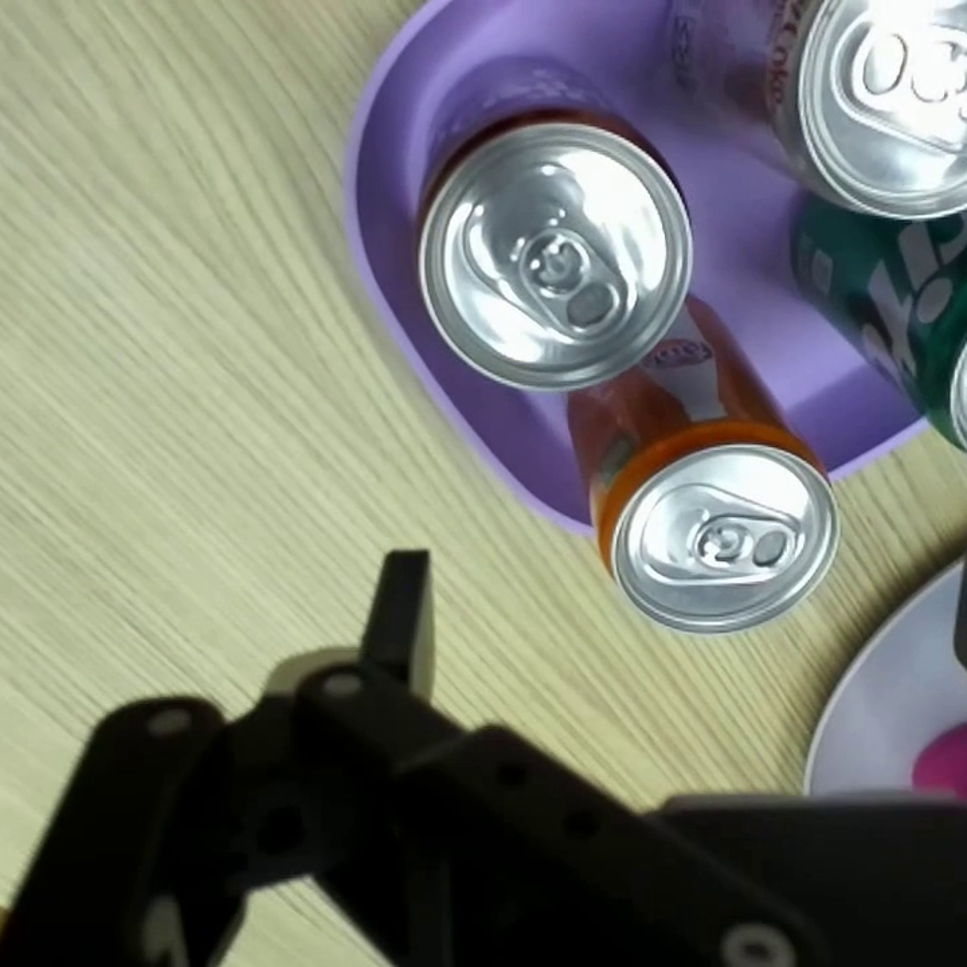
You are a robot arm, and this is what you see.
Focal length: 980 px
how wide would u say the bright silver lid at 727,525 is
Report lengths in inches. A rough figure will do.
roughly 2 inches
Which one's further back, the purple tray or the can at 554,212?
Looks like the purple tray.
